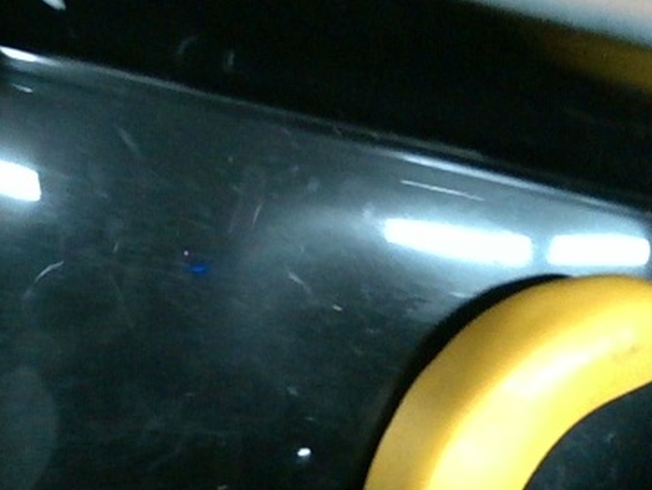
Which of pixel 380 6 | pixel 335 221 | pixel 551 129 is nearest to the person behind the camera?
pixel 380 6

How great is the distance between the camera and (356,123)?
22.7 cm

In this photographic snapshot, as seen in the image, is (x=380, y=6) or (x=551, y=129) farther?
(x=551, y=129)

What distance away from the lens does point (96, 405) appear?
0.215 m

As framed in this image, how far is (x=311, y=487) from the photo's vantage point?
0.736 ft

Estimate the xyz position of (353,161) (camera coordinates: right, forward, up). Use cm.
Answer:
(0.8, 22.8, 2.6)

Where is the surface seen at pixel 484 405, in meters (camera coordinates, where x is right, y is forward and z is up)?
(0.044, 0.198, -0.045)

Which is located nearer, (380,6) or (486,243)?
(380,6)

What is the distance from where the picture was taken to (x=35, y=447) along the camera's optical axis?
211 millimetres

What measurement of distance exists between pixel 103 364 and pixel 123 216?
0.156 feet

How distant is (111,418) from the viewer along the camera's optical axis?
21.5 cm

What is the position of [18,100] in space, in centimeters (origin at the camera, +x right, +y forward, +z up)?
(-9.6, 21.3, 4.6)

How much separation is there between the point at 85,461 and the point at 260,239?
0.298 ft

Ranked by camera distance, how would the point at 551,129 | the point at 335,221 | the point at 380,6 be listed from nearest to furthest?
the point at 380,6 → the point at 551,129 → the point at 335,221

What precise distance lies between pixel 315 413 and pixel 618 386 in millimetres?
90

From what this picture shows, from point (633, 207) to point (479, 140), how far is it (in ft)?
0.197

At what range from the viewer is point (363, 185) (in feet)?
0.750

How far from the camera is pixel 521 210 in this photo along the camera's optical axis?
0.236m

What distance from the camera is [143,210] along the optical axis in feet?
0.716

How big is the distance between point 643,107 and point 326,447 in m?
0.133

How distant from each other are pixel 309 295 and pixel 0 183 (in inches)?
4.10

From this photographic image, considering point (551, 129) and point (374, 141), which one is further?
point (374, 141)

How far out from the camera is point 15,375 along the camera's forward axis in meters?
0.211
